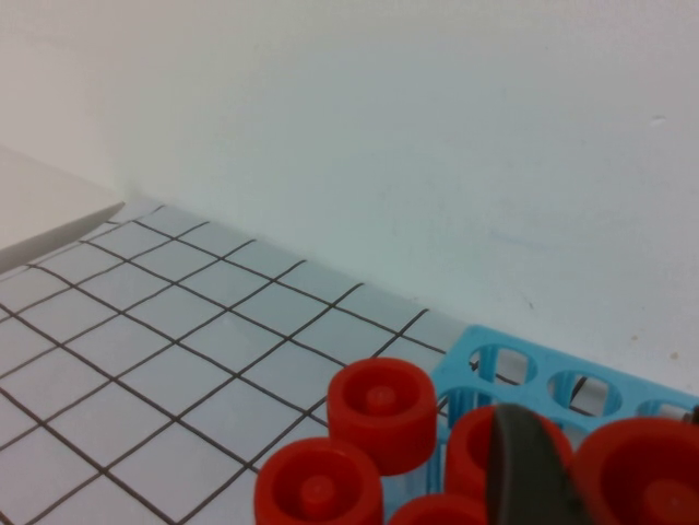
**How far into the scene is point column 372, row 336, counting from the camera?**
Roughly 37.1 cm from the viewpoint.

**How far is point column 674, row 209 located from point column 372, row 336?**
About 16.4 cm apart.

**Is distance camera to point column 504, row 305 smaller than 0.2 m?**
No.

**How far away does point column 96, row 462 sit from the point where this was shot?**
Close to 29.2 cm.

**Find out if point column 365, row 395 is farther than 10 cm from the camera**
Yes.

